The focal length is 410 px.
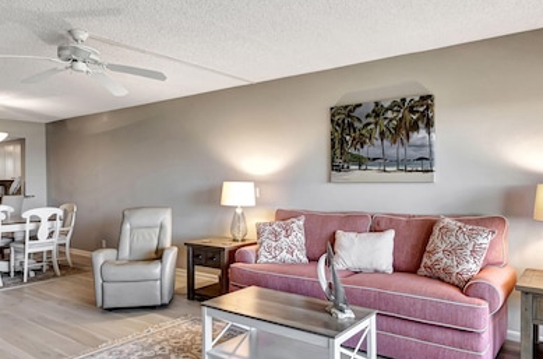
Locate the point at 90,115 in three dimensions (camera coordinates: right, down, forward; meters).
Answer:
(-3.09, -1.09, 6.96)

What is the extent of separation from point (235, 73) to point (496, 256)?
299 centimetres

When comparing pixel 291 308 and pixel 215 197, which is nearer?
pixel 291 308

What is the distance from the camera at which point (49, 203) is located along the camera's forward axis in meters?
7.75

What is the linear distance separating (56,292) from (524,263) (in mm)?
4748

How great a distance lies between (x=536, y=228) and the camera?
3.21 metres

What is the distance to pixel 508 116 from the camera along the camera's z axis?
332 centimetres

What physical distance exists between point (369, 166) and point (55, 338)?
3142 mm

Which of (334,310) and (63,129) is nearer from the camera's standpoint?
(334,310)

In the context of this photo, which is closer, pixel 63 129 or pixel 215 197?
pixel 215 197

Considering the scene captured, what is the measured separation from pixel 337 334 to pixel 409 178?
2.04 m

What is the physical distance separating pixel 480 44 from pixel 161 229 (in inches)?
142

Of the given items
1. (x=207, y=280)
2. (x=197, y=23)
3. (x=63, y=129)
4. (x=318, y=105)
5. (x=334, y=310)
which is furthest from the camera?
(x=63, y=129)

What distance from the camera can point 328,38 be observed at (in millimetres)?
3356

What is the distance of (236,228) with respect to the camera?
4601mm

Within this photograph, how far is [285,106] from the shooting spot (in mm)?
4645

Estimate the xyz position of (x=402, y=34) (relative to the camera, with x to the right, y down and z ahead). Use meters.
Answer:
(1.04, -1.15, 3.26)

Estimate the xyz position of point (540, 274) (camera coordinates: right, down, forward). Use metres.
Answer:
(1.92, 0.68, 2.94)

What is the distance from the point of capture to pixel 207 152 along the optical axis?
5361 mm

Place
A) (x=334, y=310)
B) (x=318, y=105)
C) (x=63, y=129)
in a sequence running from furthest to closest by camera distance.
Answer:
(x=63, y=129), (x=318, y=105), (x=334, y=310)

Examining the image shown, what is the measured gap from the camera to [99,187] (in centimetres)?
679

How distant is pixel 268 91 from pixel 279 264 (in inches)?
82.8

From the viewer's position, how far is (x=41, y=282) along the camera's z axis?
16.9 feet
